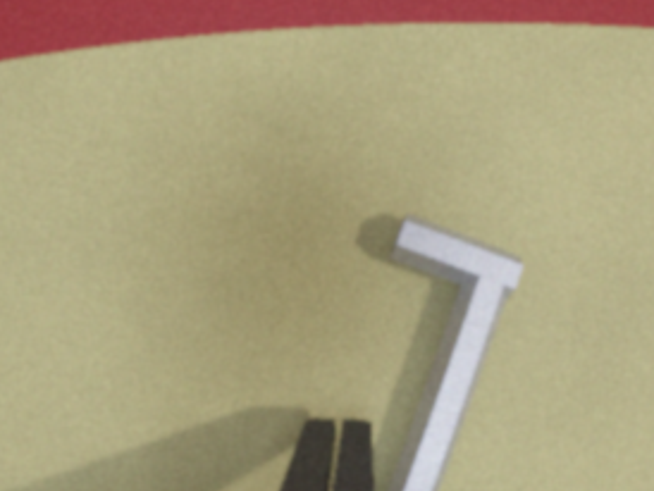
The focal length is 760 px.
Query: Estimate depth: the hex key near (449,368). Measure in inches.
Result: Approx. 4.3 inches
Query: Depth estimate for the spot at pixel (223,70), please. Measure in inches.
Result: Approx. 4.8 inches
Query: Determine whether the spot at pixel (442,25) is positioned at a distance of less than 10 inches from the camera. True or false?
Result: True
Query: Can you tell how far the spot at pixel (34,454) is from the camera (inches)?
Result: Approx. 4.5 inches
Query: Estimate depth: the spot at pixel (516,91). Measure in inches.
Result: Approx. 4.8 inches
